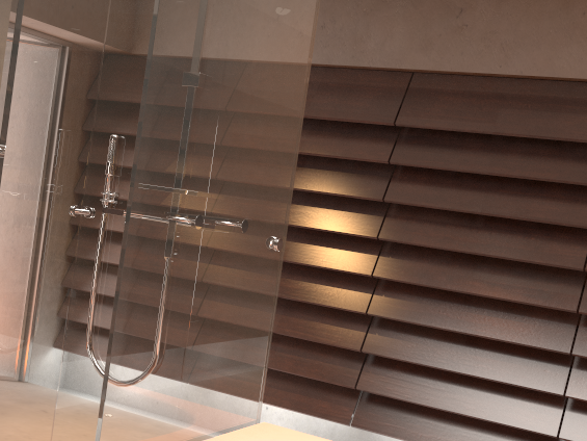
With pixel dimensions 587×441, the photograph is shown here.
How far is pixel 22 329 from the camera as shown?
3.31 metres

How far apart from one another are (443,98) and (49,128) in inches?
81.8

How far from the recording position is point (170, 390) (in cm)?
261

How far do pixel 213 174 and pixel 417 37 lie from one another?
7.50ft

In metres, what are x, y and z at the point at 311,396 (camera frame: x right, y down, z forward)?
(0.09, 0.91, 4.76)

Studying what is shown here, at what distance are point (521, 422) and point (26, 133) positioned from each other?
2557 millimetres

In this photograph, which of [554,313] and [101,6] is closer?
[101,6]

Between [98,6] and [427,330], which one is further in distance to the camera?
[427,330]

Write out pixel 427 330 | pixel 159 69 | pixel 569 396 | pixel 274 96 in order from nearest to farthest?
pixel 159 69
pixel 274 96
pixel 569 396
pixel 427 330

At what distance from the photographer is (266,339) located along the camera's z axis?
311 centimetres

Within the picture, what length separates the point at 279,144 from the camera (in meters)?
3.00

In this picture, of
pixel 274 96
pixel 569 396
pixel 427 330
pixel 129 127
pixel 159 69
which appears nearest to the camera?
pixel 159 69

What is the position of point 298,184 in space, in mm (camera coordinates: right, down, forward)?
(26, -186, 4816)

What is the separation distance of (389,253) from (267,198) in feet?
5.81

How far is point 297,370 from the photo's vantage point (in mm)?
4761

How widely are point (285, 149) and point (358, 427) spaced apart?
2035mm

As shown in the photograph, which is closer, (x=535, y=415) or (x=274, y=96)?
(x=274, y=96)

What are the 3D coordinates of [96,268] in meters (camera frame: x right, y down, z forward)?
(-0.74, 0.18, 3.43)

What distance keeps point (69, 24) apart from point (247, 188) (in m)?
1.02

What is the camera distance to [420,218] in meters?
4.58

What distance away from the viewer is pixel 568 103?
14.2ft

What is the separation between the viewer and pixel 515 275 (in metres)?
4.36

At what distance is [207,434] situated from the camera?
2.83 meters
